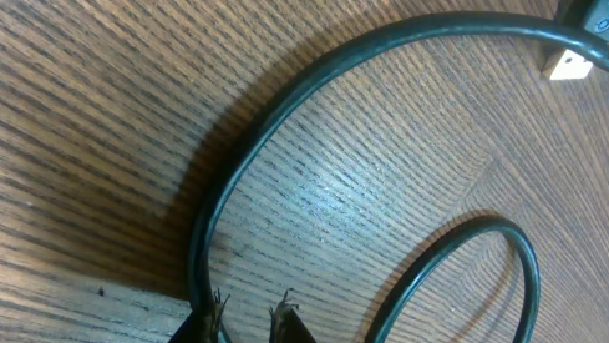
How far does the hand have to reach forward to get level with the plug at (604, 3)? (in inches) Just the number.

2.2

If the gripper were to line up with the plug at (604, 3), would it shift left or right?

right

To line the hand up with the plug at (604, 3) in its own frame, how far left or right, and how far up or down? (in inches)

right by 4.1, up by 2.6

